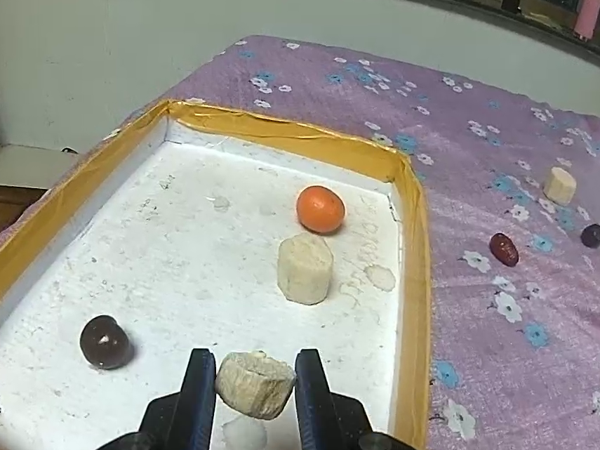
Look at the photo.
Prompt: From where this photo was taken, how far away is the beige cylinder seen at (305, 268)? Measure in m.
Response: 0.235 meters.

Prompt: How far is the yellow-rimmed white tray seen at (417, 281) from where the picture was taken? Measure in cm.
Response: 23.9 centimeters.

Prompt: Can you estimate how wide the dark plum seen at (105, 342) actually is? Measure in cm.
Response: 2.8 centimeters.

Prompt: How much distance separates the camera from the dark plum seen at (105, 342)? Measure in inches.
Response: 7.7 inches.

